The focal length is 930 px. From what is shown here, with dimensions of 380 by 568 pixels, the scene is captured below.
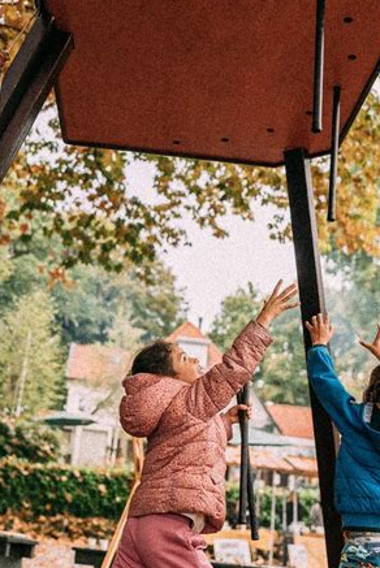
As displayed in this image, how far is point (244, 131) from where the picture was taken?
207 inches

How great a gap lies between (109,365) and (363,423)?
1473 inches

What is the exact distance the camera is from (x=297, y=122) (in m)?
5.04

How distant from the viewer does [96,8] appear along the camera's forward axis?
12.8ft

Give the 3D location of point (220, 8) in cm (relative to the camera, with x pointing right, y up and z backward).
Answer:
(13, 115, -386)

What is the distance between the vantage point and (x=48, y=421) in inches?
840

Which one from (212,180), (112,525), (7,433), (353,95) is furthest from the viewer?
(7,433)

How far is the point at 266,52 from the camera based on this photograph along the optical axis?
168 inches

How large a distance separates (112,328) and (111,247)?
132ft

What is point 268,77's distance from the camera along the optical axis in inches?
179

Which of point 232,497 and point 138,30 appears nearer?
point 138,30

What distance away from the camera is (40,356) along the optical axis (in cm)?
3785

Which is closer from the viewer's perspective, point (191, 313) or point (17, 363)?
point (17, 363)

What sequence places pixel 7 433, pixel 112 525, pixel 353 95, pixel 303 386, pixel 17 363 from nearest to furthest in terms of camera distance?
1. pixel 353 95
2. pixel 112 525
3. pixel 7 433
4. pixel 17 363
5. pixel 303 386

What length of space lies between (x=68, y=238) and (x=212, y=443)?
833 cm

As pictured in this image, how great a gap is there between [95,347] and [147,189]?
2913cm

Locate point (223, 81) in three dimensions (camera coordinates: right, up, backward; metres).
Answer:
(0.17, 1.02, -4.63)

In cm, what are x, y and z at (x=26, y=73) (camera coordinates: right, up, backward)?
(-69, 89, -388)

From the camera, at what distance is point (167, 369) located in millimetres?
4082

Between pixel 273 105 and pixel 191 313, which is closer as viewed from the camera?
pixel 273 105

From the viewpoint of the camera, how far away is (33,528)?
65.2ft

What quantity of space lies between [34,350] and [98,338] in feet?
58.3

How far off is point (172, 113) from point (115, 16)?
116cm
